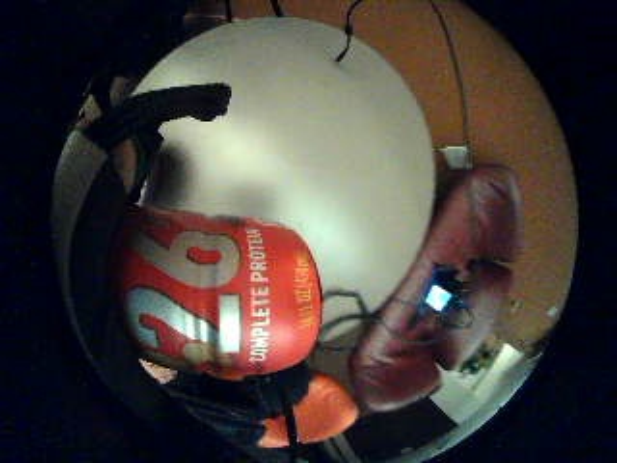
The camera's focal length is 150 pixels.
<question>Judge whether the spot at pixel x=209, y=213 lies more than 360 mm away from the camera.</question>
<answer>nope</answer>
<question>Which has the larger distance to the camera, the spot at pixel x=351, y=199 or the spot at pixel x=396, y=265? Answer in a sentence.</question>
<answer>Out of the spot at pixel x=351, y=199 and the spot at pixel x=396, y=265, the one further from the camera is the spot at pixel x=396, y=265.</answer>
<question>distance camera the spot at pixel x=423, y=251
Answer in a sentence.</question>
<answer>The estimated depth of the spot at pixel x=423, y=251 from the camera is 353 mm.</answer>
